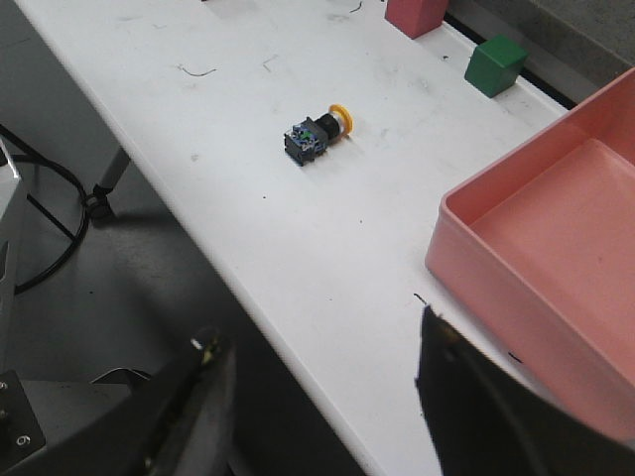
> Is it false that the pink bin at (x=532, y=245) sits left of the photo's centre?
yes
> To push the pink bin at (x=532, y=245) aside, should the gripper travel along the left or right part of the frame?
right
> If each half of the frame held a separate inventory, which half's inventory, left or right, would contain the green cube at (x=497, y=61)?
right
